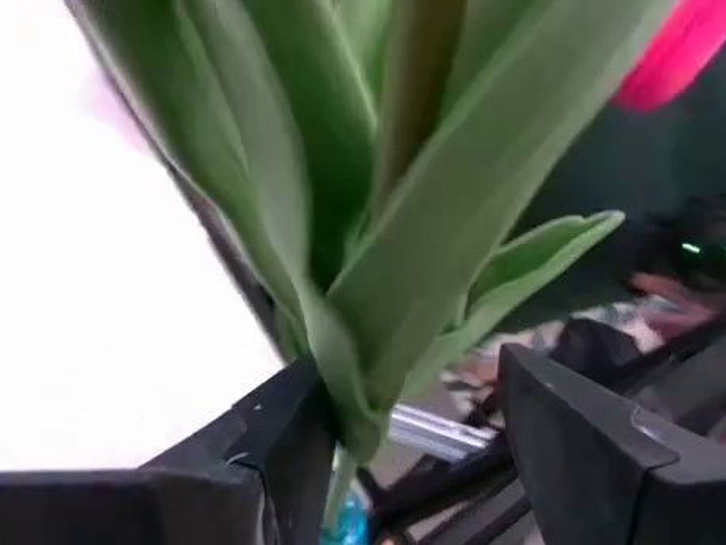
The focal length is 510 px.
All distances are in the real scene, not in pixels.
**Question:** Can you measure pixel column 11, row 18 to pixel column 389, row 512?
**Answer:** Around 49.0 cm

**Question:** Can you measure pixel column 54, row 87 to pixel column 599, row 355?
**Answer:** Around 53.1 cm

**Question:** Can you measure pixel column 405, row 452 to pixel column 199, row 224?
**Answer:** Around 24.7 cm

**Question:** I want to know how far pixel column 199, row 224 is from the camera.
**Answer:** Around 42.9 cm

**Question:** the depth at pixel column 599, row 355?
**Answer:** Around 48.6 cm

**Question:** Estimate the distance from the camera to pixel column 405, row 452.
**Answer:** Around 36.2 cm

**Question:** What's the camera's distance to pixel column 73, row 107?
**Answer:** Around 41.1 cm

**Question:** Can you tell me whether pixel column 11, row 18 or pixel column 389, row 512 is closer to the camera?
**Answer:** Pixel column 389, row 512

